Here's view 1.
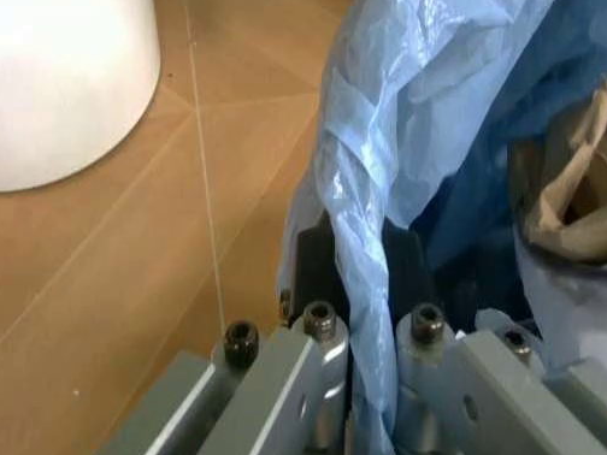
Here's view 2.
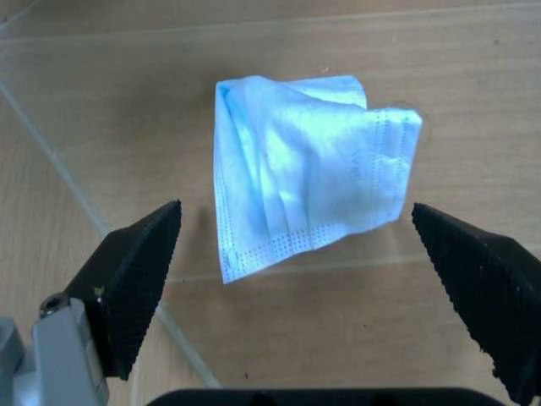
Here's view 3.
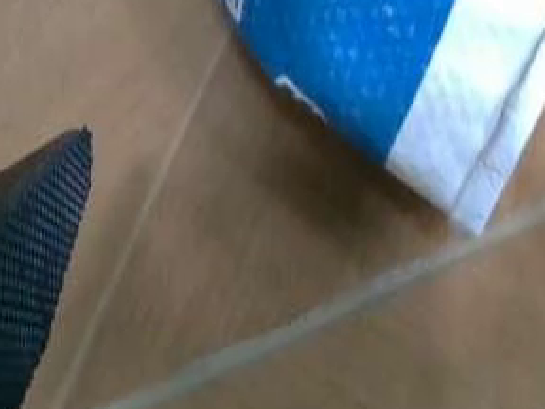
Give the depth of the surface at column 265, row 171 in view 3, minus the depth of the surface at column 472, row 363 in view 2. 4.4 cm
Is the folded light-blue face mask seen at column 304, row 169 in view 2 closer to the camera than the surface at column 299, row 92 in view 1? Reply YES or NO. YES
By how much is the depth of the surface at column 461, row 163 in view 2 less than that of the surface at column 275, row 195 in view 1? 36.7 cm
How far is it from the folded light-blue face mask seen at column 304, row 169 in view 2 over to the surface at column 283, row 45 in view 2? 8.9 cm
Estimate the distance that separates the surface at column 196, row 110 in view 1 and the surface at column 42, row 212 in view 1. 21.5 cm
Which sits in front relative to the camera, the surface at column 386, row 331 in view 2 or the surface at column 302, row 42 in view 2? the surface at column 386, row 331 in view 2
